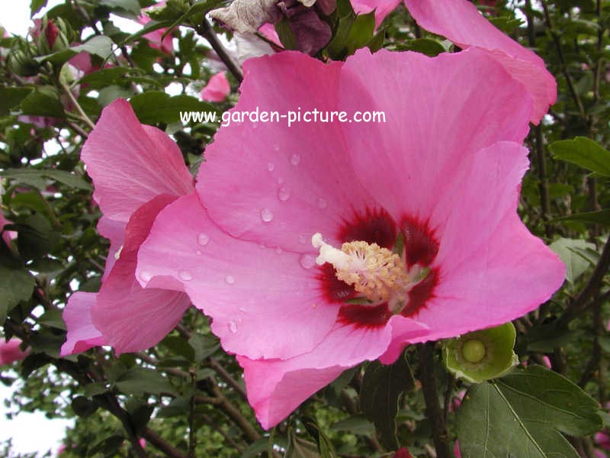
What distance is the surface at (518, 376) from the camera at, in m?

Close to 0.234 meters.

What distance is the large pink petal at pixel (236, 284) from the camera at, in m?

Close to 0.223 meters.

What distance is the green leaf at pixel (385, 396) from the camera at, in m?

Close to 0.233 meters.

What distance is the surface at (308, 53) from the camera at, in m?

Close to 0.224 meters.

